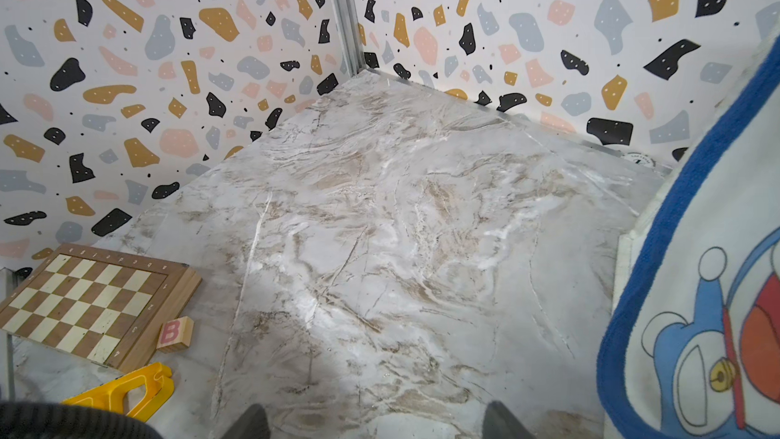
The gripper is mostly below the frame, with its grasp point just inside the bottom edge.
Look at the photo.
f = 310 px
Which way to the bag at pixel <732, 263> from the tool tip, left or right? Right.
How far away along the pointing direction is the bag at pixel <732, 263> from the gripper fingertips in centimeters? About 9.9 centimeters.
